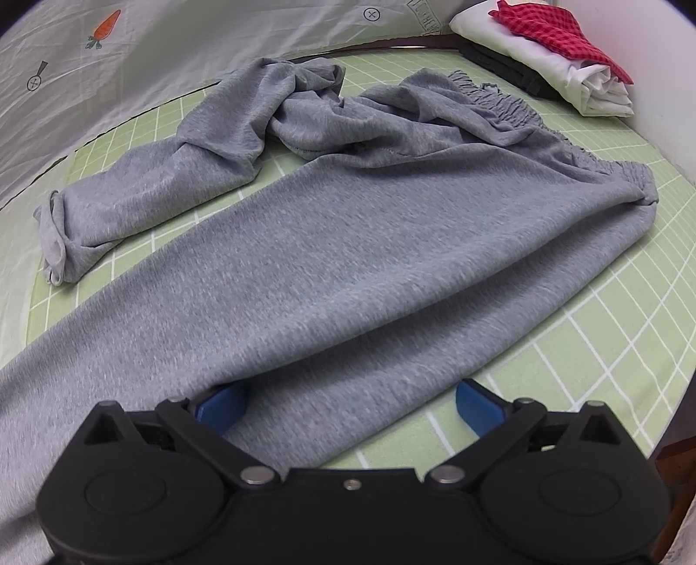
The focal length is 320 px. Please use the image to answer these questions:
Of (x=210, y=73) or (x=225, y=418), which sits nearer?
(x=225, y=418)

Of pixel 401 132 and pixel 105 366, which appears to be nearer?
pixel 105 366

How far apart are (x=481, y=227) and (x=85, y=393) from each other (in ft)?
0.790

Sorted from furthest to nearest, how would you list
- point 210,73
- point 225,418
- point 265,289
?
point 210,73 → point 265,289 → point 225,418

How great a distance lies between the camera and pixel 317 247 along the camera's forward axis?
169mm

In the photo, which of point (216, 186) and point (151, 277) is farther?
point (216, 186)

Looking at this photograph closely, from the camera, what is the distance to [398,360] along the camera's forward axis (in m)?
0.138

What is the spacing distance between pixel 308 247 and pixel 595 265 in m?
0.200

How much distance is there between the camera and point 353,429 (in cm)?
12.3

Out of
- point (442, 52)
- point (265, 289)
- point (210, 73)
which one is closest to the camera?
point (265, 289)

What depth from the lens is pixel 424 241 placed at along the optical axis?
6.66 inches

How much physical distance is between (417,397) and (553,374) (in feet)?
0.289

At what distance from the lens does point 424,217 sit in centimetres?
18.0

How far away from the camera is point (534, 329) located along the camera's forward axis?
17.0 cm

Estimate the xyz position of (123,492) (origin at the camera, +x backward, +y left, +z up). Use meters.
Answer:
(-0.041, 0.044, -0.036)

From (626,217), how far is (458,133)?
0.174 metres

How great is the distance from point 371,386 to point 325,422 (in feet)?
0.080

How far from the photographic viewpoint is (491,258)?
0.478 ft

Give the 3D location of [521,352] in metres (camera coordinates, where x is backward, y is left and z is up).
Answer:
(-0.161, -0.092, -0.028)

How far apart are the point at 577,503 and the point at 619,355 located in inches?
7.07

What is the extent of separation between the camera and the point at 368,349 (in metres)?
0.140

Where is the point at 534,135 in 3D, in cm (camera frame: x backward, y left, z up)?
(-23.7, -16.5, 15.3)

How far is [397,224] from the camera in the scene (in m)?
0.177
